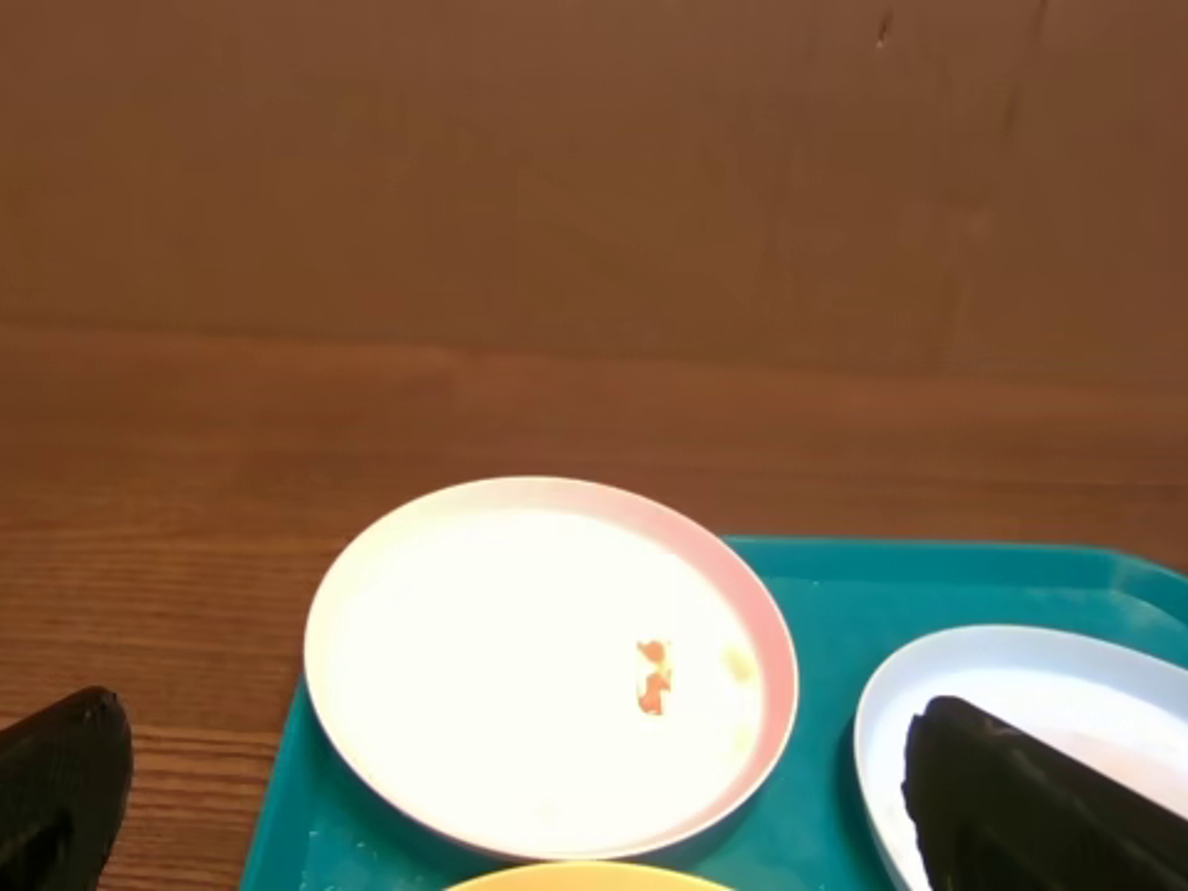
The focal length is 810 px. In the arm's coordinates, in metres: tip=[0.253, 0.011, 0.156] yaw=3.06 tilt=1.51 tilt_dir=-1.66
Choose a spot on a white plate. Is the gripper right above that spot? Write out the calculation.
White plate: at (550, 657)
Where the gripper would land: below the picture
Gap right in the picture ≈ 0.024 m
Gap up in the picture ≈ 0.176 m
Picture right, in the arm's axes = (cos(yaw), sin(yaw)) = (cos(3.06), sin(3.06)) = (-0.997, 0.082)
Picture up, in the arm's axes = (-sin(yaw), cos(yaw)) = (-0.082, -0.997)
Move = gap right · picture right + gap up · picture up = 0.024 · (-0.997, 0.082) + 0.176 · (-0.082, -0.997) = (-0.038, -0.174) m
Goal = tip + move = (0.253, 0.011) + (-0.038, -0.174) = (0.215, -0.163) m
Length of the move = √((-0.038)² + (-0.174)²) = 0.178 m
Lined up (within 0.02 m)? 0.178 ≥ 0.02, so no
